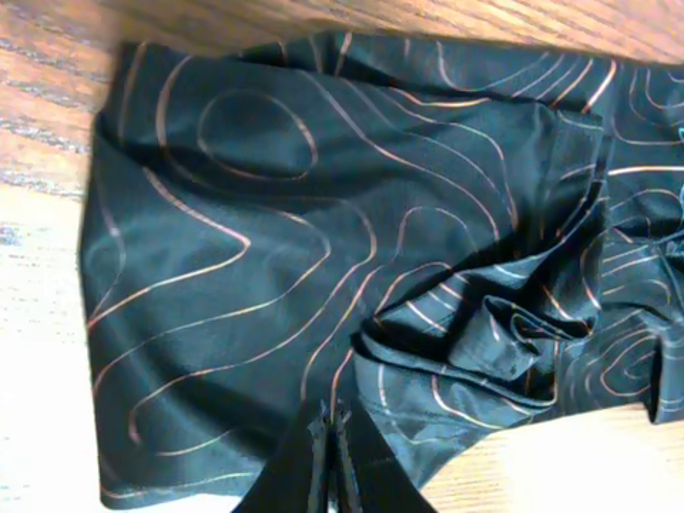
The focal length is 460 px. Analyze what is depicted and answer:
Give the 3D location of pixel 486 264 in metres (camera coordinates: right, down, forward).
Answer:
(0.066, 0.004, 0.213)

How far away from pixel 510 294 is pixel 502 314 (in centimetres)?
1.1

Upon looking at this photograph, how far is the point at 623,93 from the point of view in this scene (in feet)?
0.732

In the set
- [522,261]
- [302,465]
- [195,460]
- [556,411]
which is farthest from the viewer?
[556,411]

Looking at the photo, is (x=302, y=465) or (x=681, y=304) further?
(x=681, y=304)

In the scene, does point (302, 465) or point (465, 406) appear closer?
point (302, 465)

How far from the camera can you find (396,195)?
188 mm

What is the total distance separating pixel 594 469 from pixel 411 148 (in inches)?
9.86

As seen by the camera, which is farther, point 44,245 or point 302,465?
point 44,245

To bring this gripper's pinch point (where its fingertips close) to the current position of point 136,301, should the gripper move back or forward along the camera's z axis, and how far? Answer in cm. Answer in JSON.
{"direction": "forward", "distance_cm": 6.5}

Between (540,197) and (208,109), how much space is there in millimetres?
153

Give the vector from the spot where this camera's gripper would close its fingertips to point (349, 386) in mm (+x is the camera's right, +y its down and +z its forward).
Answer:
(6, 23, 108)

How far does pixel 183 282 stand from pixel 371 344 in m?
0.082

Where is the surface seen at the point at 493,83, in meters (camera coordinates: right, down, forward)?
(0.064, -0.073, 0.195)

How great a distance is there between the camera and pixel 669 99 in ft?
0.770

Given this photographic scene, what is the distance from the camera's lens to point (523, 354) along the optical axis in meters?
0.221

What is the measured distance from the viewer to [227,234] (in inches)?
6.43

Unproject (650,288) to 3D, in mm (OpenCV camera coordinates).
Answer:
(171, 18, 258)

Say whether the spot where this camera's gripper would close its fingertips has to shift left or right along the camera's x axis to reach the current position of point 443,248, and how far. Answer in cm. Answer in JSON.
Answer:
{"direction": "right", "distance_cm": 4.7}

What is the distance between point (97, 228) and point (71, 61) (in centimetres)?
5.2

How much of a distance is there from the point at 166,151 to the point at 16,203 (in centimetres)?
4.9

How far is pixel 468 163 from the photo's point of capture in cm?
19.8

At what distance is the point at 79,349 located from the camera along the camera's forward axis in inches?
6.35

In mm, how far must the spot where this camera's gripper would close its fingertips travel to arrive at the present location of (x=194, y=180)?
98

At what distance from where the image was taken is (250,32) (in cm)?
15.6

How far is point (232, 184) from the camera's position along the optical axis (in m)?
0.163

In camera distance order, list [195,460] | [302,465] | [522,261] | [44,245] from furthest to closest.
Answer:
[522,261] > [195,460] > [44,245] > [302,465]
